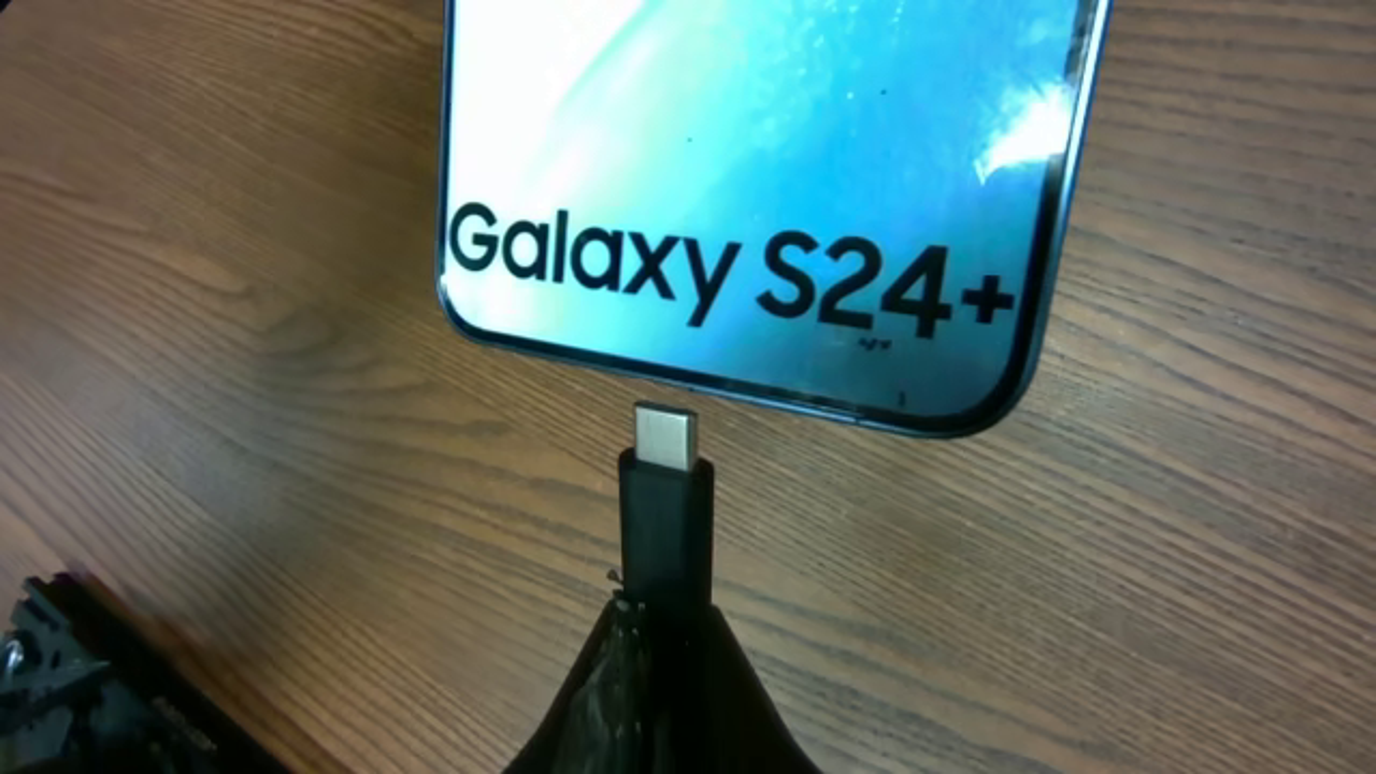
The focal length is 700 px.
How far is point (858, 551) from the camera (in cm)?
25.5
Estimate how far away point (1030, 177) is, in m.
0.063
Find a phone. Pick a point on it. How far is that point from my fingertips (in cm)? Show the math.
Where the fingertips would meet: pixel (680, 640), depth ≈ 9.5 cm
Phone: pixel (757, 181), depth ≈ 7.4 cm
Forward = object depth − fingertip depth = 7.4 − 9.5 = -2.1 cm
Right of the fingertips ≈ 0.8 cm
Down from the fingertips ≈ -5.6 cm
Distance = √(forward² + right² + down²) = √((-2.1)² + 0.8² + (-5.6)²) = 6.0 cm
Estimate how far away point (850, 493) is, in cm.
25.8
